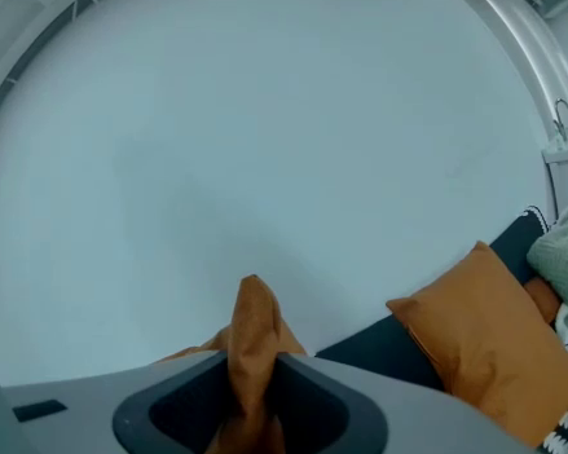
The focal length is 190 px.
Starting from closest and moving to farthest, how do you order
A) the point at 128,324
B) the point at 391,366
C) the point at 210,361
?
the point at 210,361
the point at 391,366
the point at 128,324

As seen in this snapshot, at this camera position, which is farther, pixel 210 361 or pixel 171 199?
pixel 171 199

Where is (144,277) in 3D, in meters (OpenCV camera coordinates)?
(-0.407, 0.138, 0.471)

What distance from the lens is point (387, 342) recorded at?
0.446 metres

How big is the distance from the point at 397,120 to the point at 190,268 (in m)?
0.720

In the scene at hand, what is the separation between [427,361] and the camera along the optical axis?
1.267 ft

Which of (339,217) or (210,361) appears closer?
(210,361)

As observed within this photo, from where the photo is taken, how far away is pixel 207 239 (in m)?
0.483

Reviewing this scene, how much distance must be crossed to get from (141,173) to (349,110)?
0.606m

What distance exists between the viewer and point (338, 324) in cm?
49.6

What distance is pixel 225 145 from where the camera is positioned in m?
0.488

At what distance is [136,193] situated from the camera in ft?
1.552

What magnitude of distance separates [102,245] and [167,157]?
0.349m

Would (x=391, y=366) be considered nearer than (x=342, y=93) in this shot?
Yes

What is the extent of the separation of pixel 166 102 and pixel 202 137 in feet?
0.597

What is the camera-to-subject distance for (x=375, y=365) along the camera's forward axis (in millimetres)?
424

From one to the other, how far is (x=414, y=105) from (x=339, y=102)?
0.252m

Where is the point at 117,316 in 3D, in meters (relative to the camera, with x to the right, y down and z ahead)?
(-0.548, 0.280, 0.463)

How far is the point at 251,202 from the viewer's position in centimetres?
49.0

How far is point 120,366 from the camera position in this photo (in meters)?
0.454

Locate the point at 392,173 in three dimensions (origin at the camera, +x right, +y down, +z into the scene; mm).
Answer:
(297, -150, 513)

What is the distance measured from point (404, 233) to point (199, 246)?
1.828 feet

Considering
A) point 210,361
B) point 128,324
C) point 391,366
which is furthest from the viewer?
point 128,324
